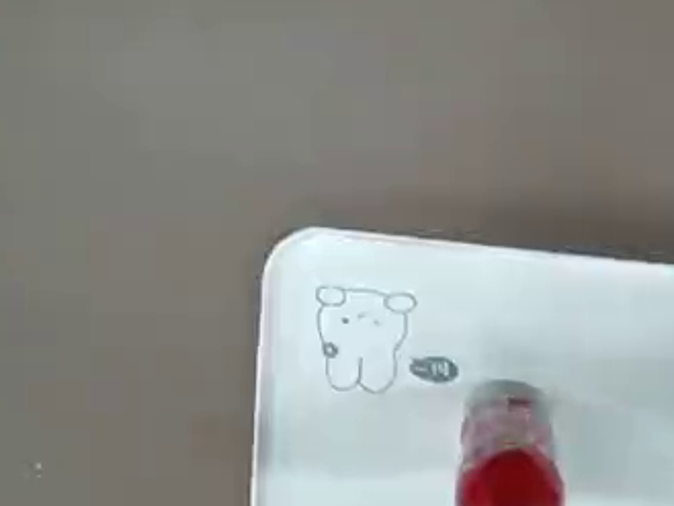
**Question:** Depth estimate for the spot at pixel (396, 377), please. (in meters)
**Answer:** 0.474 m.

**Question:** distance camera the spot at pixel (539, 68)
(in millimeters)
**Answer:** 438 mm.

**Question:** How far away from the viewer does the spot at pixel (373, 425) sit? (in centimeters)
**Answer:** 48.1 cm.

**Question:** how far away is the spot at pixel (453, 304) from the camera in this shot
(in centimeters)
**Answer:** 46.2 cm.

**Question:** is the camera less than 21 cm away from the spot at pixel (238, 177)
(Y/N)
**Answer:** N.

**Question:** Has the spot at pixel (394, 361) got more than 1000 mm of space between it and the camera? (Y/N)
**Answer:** N.

